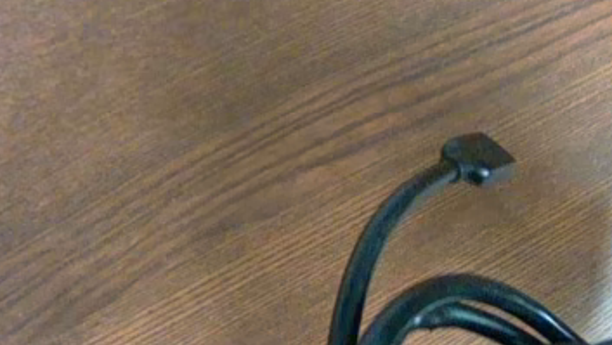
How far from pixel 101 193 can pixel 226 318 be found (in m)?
0.073

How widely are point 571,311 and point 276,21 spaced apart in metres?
0.190

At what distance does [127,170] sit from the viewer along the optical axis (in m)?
0.250

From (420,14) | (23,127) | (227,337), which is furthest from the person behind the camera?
(420,14)

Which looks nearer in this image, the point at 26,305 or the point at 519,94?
the point at 26,305

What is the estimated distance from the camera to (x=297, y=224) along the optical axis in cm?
24.5

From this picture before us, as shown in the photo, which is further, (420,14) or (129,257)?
(420,14)

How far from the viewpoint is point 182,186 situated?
0.248 m

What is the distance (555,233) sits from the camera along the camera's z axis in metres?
0.246

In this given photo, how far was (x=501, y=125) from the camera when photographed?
260 millimetres

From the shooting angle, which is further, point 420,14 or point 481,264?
point 420,14

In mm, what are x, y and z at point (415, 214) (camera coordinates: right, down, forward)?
(49, 19, 247)

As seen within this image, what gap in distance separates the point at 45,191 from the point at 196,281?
71 mm

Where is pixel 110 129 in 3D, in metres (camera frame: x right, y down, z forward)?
(-0.081, -0.018, 0.254)

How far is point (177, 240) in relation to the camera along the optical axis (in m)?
0.242

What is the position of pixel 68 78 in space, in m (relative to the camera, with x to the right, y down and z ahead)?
(-0.100, -0.039, 0.260)

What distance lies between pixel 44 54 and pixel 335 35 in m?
0.126

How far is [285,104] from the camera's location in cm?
25.9

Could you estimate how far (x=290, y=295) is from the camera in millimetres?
237

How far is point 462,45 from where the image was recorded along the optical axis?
0.887ft

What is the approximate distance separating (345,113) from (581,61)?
12.4cm

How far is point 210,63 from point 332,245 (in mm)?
98

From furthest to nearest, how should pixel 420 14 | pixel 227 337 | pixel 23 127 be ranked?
pixel 420 14
pixel 23 127
pixel 227 337
